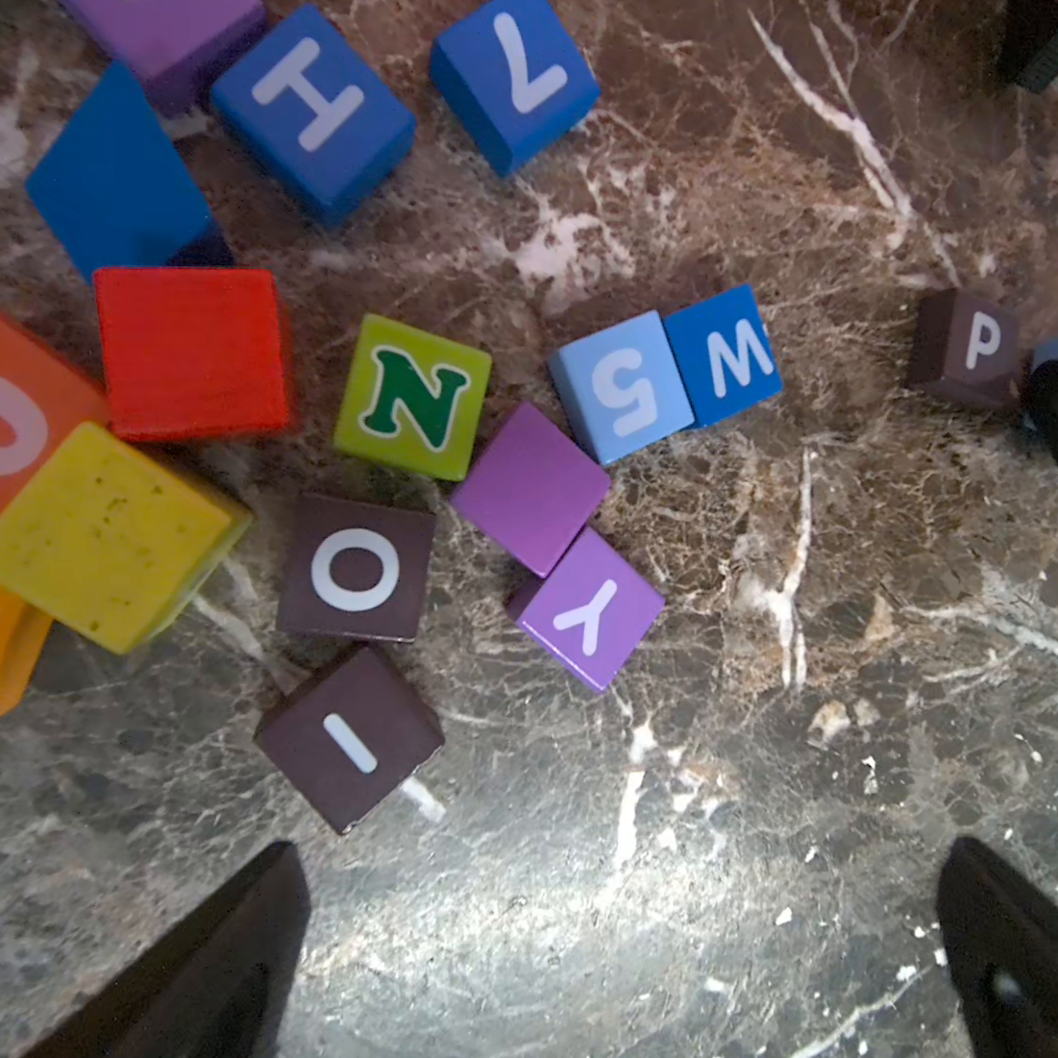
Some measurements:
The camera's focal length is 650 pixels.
Input: Planning a pinch grasp: is the blue block at x=510, y=74 narrower than the 60 mm finger gap?
Output: yep
Input: Find the distance between the red block at x=196, y=326 and the camera. (in millimetres) Just the number.
Output: 120
